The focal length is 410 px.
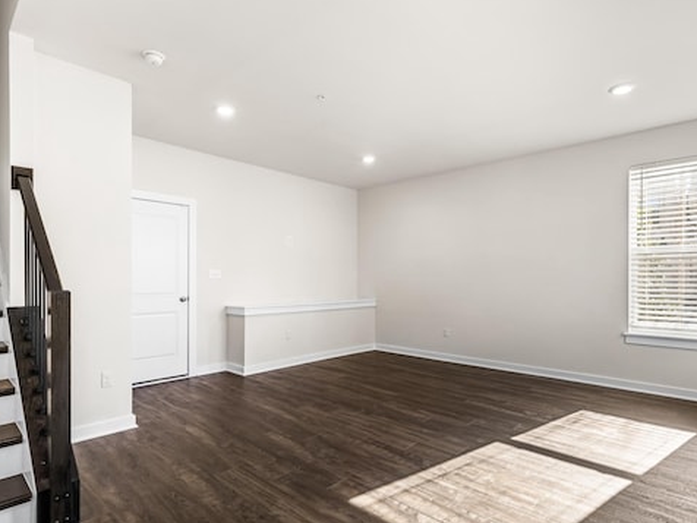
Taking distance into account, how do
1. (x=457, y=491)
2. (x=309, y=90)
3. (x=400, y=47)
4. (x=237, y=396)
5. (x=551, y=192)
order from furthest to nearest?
1. (x=551, y=192)
2. (x=237, y=396)
3. (x=309, y=90)
4. (x=400, y=47)
5. (x=457, y=491)

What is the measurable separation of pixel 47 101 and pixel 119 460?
2.46m

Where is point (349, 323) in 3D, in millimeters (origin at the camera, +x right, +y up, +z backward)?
(9, -961, -6319)

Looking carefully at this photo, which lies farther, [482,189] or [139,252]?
[482,189]

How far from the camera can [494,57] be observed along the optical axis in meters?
2.88

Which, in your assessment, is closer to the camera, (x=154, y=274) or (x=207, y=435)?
(x=207, y=435)

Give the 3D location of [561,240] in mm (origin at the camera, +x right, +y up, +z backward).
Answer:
(2465, 228, -4773)

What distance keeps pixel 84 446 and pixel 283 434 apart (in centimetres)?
137

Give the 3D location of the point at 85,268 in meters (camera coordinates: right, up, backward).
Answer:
(-1.90, -0.06, -2.98)

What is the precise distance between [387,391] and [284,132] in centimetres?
289

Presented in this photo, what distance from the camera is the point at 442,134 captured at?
4.38 m

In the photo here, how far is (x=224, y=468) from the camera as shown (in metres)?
2.50

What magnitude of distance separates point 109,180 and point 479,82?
2.91 m

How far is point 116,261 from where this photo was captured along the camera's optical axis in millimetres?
3132

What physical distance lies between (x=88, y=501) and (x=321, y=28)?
2957mm

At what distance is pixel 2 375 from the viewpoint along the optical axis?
2267mm

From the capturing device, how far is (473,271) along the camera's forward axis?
5525 millimetres

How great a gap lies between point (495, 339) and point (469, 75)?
132 inches

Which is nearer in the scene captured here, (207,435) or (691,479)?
(691,479)

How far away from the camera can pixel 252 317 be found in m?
4.97

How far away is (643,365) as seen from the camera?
4.17 m

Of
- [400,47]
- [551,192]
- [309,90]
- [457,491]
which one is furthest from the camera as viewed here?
[551,192]

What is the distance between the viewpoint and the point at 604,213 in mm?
4464
